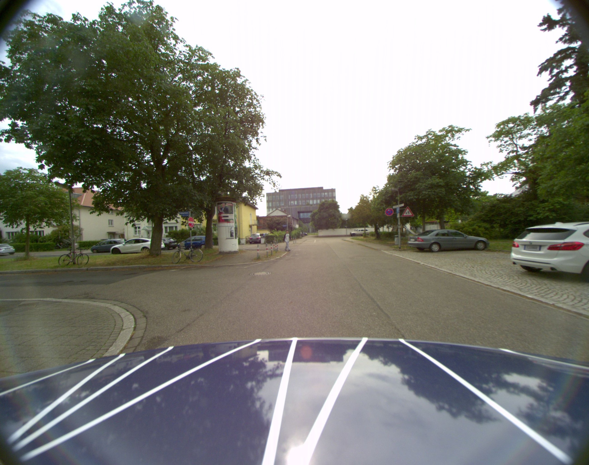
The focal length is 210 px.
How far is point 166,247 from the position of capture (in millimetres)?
25559

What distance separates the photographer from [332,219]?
54234 millimetres

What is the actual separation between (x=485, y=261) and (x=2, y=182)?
29326 mm

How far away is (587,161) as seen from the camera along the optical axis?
28.3 feet

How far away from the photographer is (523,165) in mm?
17253

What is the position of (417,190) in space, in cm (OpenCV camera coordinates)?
(841, -303, 1424)

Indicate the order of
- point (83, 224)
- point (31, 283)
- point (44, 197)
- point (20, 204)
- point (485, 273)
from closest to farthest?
point (485, 273), point (31, 283), point (20, 204), point (44, 197), point (83, 224)

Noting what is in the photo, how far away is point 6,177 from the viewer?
14321mm

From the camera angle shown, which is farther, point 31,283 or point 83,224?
point 83,224

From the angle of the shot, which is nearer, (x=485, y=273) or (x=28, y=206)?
(x=485, y=273)

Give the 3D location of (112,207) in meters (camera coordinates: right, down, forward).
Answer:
(-11.62, -1.75, 13.09)

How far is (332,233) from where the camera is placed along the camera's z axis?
2249 inches

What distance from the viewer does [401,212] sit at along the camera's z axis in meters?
18.0

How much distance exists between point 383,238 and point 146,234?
36.5 meters

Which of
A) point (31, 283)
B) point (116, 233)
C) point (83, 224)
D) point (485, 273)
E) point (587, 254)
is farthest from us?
point (116, 233)

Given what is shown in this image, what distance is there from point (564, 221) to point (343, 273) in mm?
20360

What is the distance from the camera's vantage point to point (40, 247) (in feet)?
97.2

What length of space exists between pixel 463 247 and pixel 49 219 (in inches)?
1154

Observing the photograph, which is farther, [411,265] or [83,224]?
[83,224]

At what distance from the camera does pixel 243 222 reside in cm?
3298

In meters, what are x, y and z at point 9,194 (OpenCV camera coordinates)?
(-19.04, -2.70, 13.77)

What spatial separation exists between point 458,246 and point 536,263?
7446mm

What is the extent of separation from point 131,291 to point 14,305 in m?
2.43
